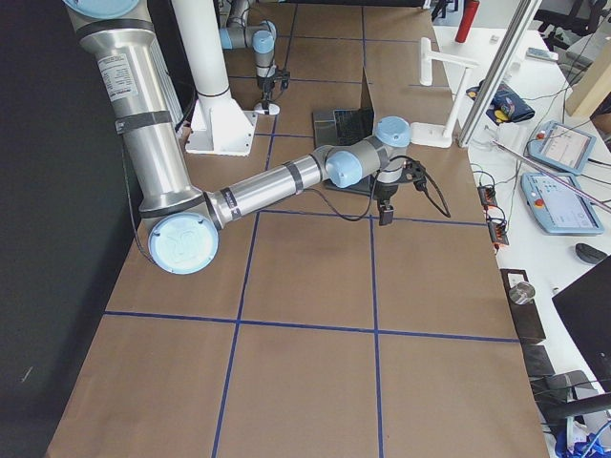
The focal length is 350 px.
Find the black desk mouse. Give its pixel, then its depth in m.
(585, 252), 1.248 m
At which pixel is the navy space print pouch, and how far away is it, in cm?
(504, 107), 173.7 cm
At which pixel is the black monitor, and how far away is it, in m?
(583, 307), 0.904 m
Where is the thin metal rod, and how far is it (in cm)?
(533, 162), 151.5 cm
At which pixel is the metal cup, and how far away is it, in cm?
(523, 292), 108.8 cm
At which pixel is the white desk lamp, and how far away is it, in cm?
(422, 135), 145.0 cm
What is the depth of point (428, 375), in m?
0.938
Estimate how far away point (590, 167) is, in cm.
152.0
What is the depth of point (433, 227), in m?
1.215
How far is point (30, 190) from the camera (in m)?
0.822
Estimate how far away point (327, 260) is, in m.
1.141
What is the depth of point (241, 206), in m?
0.799
